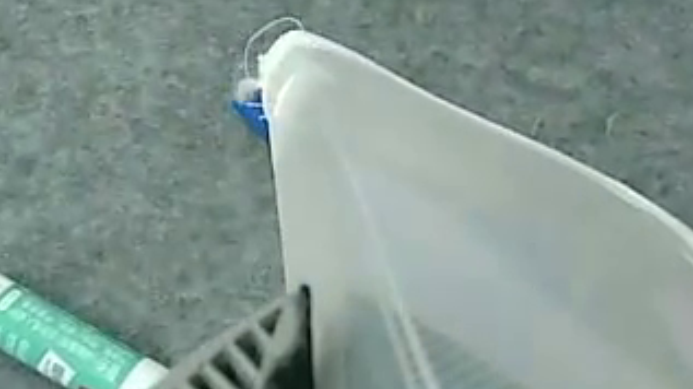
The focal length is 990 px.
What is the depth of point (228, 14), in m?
0.392
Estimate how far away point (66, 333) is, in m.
0.314
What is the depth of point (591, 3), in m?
0.422
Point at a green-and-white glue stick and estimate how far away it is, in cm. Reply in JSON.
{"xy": [57, 337], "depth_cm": 31.2}
